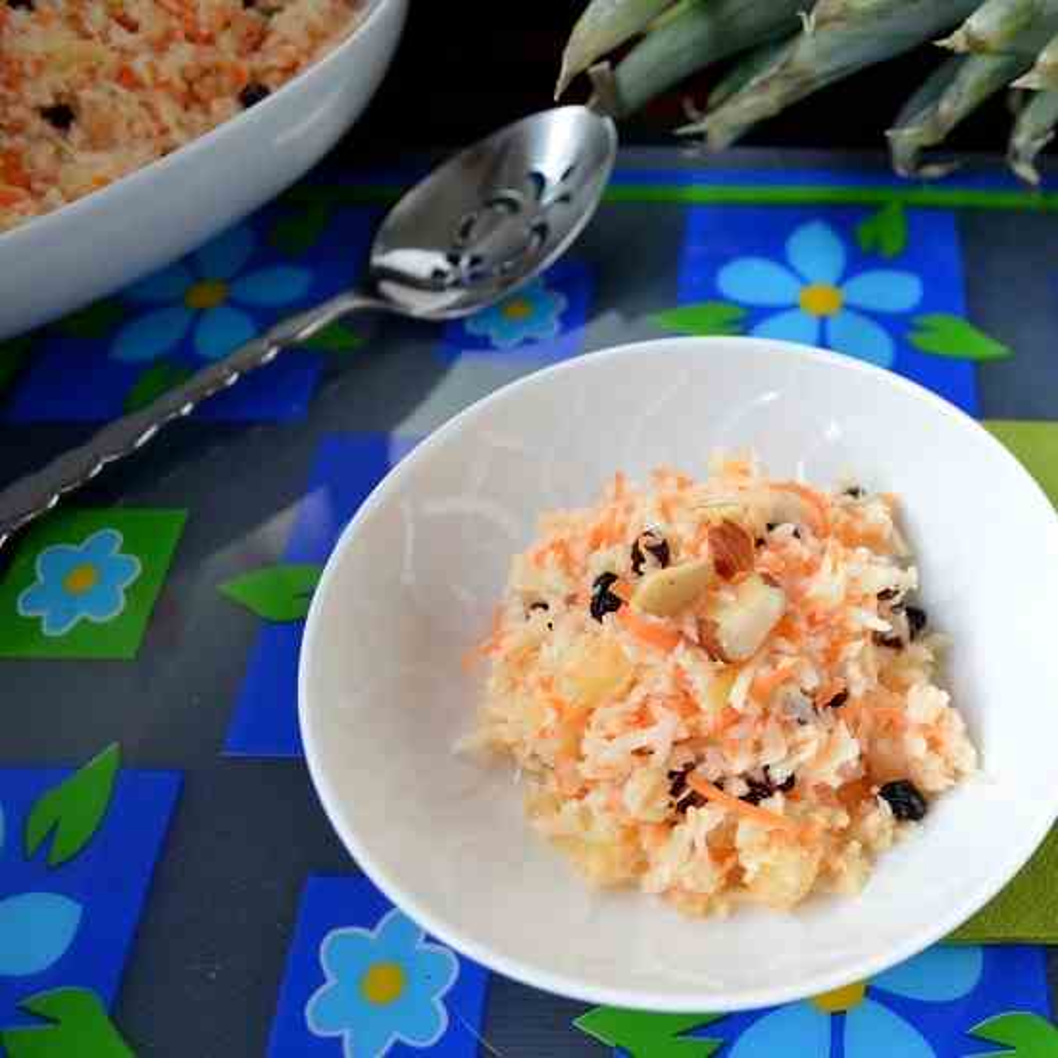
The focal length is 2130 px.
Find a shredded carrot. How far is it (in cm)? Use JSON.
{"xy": [741, 805], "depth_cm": 45.9}
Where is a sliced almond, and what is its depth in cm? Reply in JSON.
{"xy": [672, 589], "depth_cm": 46.8}
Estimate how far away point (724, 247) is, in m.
0.632
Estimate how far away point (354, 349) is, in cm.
61.8
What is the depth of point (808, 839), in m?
0.455
